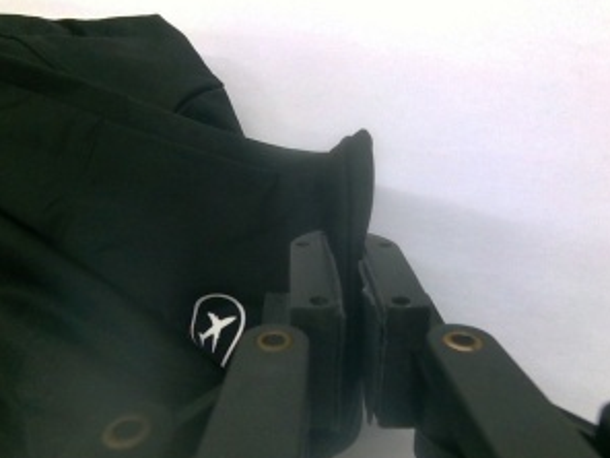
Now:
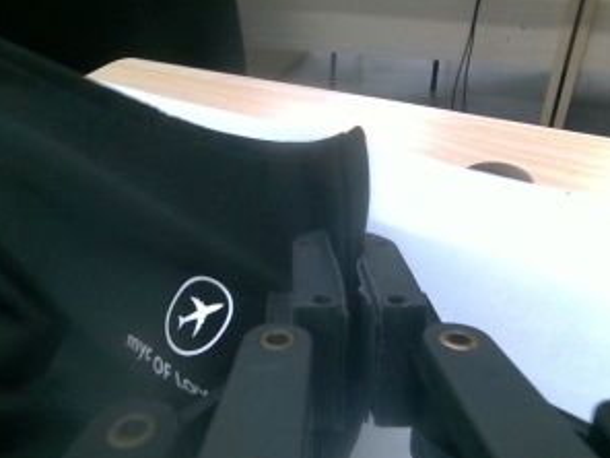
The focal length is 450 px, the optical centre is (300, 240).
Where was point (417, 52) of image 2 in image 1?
out of view
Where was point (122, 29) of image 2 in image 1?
out of view
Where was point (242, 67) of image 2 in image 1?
out of view
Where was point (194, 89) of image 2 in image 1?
out of view
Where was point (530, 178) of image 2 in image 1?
out of view
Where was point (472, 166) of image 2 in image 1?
out of view
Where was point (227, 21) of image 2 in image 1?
out of view
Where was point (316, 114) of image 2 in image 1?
out of view
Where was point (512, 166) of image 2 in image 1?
out of view
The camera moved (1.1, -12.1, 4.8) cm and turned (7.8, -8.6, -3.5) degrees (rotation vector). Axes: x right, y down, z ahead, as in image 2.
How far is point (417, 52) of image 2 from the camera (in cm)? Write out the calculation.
Same point in image 1: out of view, so can't triangulate
Estimated depth: about 137.7 cm
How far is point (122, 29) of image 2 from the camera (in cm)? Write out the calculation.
Same point in image 1: out of view, so can't triangulate
Estimated depth: about 99.2 cm
